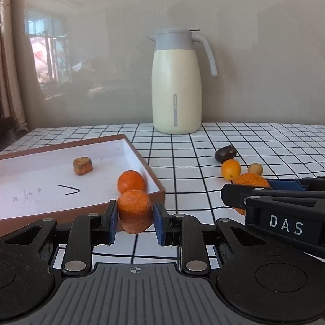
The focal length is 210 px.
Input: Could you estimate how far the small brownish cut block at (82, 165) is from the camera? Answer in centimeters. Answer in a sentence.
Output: The z-distance from the camera to the small brownish cut block at (82, 165) is 34.4 cm.
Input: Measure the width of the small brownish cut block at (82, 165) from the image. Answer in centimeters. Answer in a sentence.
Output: Edge to edge, the small brownish cut block at (82, 165) spans 3.4 cm.
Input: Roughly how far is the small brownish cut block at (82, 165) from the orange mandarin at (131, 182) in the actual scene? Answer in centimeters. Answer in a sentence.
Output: The straight-line distance between the small brownish cut block at (82, 165) and the orange mandarin at (131, 182) is 11.1 cm.
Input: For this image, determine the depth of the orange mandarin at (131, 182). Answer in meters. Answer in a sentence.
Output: The z-distance from the camera to the orange mandarin at (131, 182) is 0.274 m.
